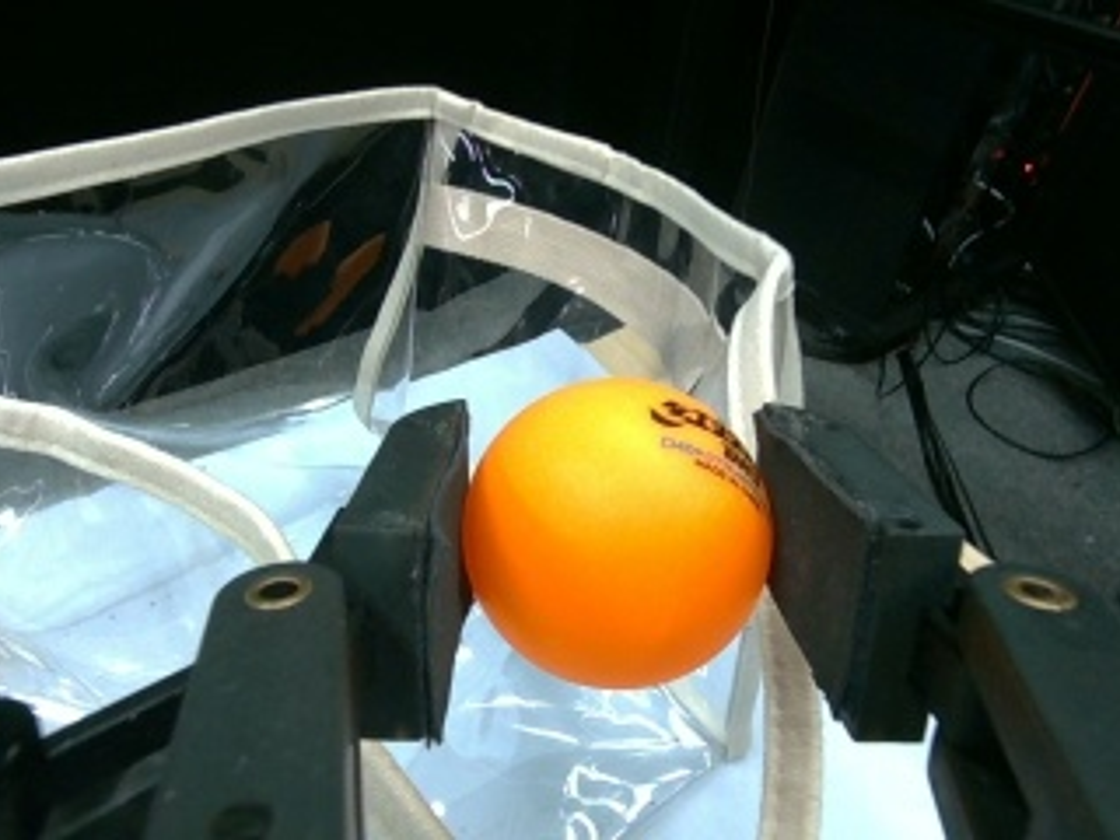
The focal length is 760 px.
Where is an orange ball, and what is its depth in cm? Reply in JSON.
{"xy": [617, 533], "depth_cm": 8.3}
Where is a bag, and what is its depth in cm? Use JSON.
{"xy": [138, 323], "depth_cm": 25.6}
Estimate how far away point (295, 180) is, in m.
0.267
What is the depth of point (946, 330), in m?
1.675
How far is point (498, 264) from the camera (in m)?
0.320
